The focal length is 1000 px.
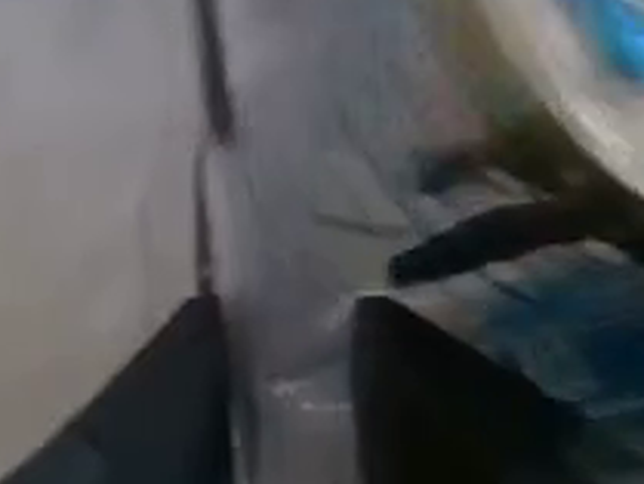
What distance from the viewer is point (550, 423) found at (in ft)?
0.255

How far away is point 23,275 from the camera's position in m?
0.188

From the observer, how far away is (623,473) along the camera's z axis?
70mm

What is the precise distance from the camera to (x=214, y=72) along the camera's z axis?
0.209m

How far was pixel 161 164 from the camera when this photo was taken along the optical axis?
20.0cm

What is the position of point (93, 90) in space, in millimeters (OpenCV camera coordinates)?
(-47, -31, 198)

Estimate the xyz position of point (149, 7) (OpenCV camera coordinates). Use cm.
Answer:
(-3.6, -4.9, 20.5)

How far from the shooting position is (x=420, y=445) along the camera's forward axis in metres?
0.081

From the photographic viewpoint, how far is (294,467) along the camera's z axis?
196 mm

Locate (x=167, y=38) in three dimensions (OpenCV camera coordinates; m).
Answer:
(-0.033, -0.043, 0.206)

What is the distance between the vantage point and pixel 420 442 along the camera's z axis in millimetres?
81

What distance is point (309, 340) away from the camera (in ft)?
0.664
